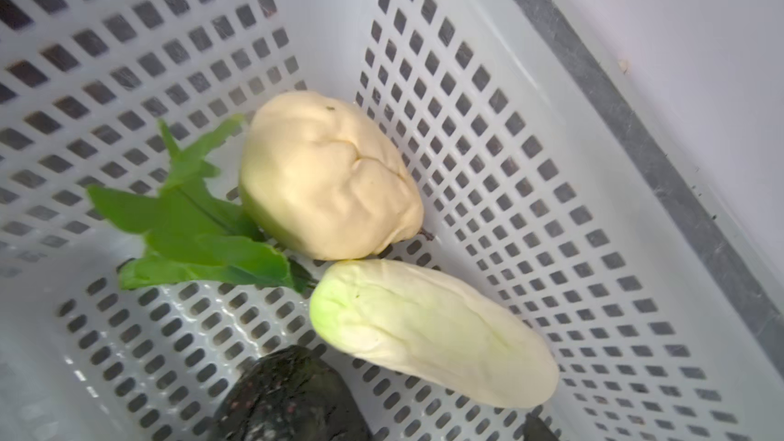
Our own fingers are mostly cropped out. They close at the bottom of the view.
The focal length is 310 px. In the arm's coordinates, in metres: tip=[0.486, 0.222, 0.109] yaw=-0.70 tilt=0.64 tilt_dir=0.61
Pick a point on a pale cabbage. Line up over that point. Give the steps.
Pale cabbage: pixel (436, 331)
Spot straight below the gripper: (391, 373)
Error right in the image ≈ 0.017 m
Error up in the image ≈ 0.025 m
Image right, in the arm's axes = (cos(yaw), sin(yaw)) = (cos(-0.70), sin(-0.70)) = (0.765, -0.644)
Image up, in the arm's axes = (-sin(yaw), cos(yaw)) = (0.644, 0.765)
Move = error right × image right + error up × image up = 0.017 × (0.765, -0.644) + 0.025 × (0.644, 0.765) = (0.029, 0.008) m
Target = tip + move = (0.486, 0.222) + (0.029, 0.008) = (0.515, 0.230) m
Distance to move = √(0.029² + 0.008²) = 0.030 m
Already lined up (within 0.02 m)? 0.030 ≥ 0.02, so no
